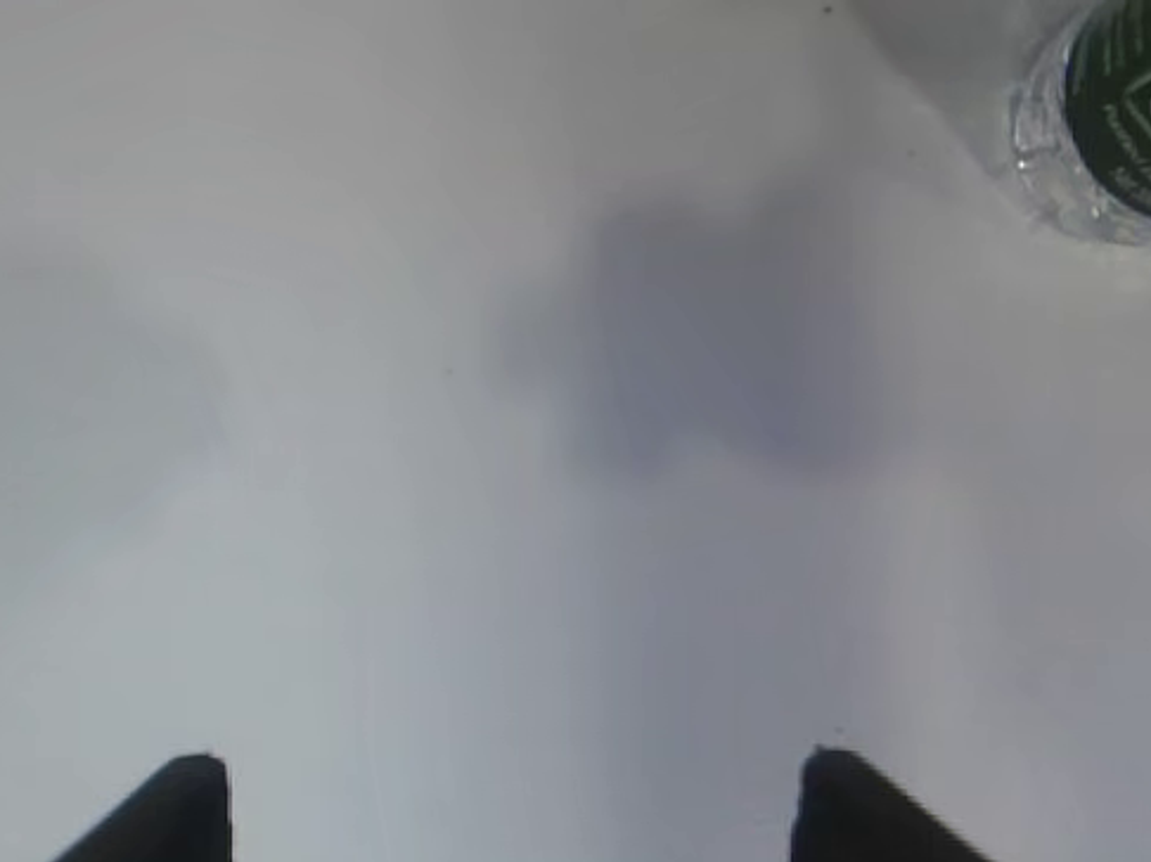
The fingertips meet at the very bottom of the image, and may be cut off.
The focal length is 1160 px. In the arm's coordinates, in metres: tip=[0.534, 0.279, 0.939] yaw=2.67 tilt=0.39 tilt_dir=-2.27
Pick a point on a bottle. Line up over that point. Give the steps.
Bottle: at (1145, 107)
Spot straight below the gripper: (441, 670)
Gap right in the image ≈ 0.142 m
Gap up in the image ≈ 0.122 m
Image right, in the arm's axes = (cos(yaw), sin(yaw)) = (cos(2.67), sin(2.67)) = (-0.891, 0.454)
Image up, in the arm's axes = (-sin(yaw), cos(yaw)) = (-0.454, -0.891)
Move = gap right × image right + gap up × image up = 0.142 × (-0.891, 0.454) + 0.122 × (-0.454, -0.891) = (-0.182, -0.044) m
New position = tip + move = (0.534, 0.279) + (-0.182, -0.044) = (0.352, 0.235) m
Distance to move = √((-0.182)² + (-0.044)²) = 0.187 m
Lined up before the move (within 0.02 m)? 0.187 ≥ 0.02, so no
